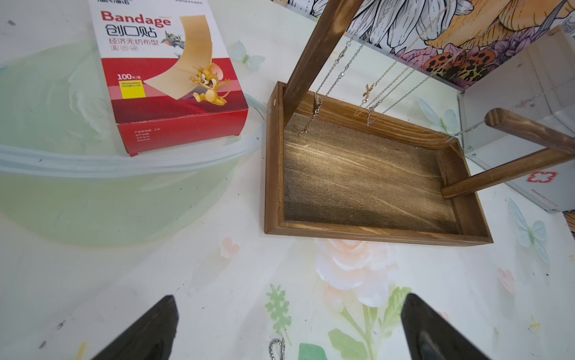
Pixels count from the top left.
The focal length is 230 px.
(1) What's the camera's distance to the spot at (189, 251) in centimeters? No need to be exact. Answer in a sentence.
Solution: It's roughly 20 centimetres from the lens.
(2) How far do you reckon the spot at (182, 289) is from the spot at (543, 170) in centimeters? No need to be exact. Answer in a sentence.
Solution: They're about 57 centimetres apart.
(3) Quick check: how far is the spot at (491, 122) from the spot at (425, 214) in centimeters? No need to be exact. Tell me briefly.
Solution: approx 16 centimetres
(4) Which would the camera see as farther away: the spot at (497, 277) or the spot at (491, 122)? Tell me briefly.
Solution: Probably the spot at (497, 277).
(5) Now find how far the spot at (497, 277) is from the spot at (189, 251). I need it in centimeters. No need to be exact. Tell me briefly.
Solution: About 42 centimetres apart.
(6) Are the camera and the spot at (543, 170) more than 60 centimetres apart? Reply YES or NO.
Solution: NO
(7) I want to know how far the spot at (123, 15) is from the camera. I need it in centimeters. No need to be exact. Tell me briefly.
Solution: About 20 centimetres from the camera.
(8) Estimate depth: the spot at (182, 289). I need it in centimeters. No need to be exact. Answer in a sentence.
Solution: I'd say 18 centimetres.
